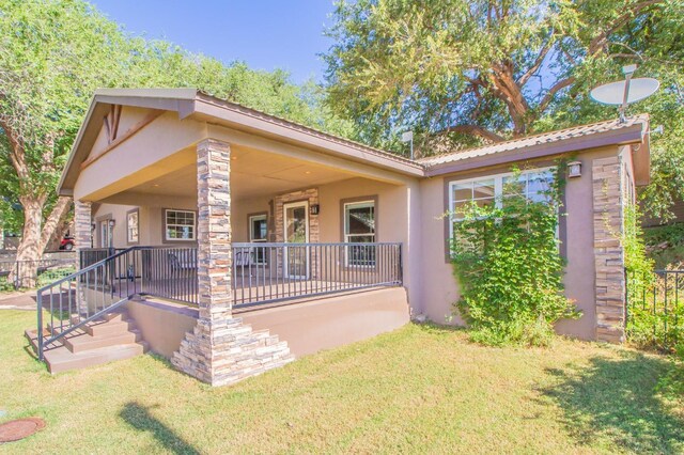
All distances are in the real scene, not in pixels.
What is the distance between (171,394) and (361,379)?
2.31m

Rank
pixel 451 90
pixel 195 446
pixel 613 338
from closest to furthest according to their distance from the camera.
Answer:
pixel 195 446 < pixel 613 338 < pixel 451 90

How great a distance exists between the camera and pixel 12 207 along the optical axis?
17891 millimetres

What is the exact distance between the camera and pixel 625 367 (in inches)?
177

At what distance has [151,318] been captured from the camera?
570 cm

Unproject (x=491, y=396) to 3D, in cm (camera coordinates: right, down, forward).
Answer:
(166, 189, 390)

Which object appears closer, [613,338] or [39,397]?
[39,397]

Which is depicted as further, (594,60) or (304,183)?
(594,60)

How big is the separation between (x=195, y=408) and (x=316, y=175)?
17.0 ft

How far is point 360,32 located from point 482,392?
1318 cm

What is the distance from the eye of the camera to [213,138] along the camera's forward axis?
4.36m

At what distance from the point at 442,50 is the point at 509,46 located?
2.19 metres

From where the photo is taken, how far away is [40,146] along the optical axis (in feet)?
41.6

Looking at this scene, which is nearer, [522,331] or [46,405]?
[46,405]

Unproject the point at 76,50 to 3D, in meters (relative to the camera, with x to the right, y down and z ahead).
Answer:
(-9.89, -6.58, 13.02)

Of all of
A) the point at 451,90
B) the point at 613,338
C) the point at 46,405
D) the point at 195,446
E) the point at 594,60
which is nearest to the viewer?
the point at 195,446

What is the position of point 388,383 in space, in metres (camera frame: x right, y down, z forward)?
(0.57, 1.93, 4.31)

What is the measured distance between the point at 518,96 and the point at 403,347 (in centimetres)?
1249

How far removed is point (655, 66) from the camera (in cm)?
1041

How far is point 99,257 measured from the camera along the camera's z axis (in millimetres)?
7754

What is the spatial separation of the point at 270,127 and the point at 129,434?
3.76 metres

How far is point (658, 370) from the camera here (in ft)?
14.4

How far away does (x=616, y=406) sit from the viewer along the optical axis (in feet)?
11.7
